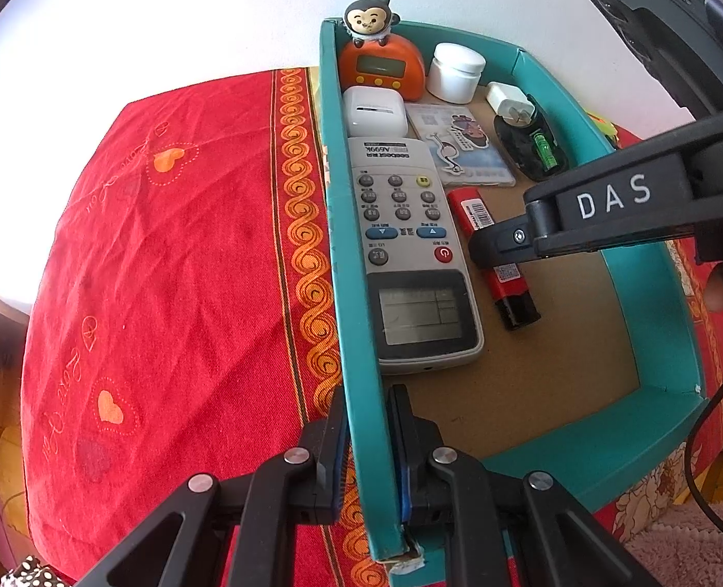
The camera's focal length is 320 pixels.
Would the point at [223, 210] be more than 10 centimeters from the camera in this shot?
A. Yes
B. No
A
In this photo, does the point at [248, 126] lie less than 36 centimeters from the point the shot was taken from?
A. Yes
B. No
A
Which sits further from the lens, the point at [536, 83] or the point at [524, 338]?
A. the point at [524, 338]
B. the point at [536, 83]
B
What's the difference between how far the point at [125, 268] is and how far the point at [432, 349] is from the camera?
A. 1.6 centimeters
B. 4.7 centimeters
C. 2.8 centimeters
C
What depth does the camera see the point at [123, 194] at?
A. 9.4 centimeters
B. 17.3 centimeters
B
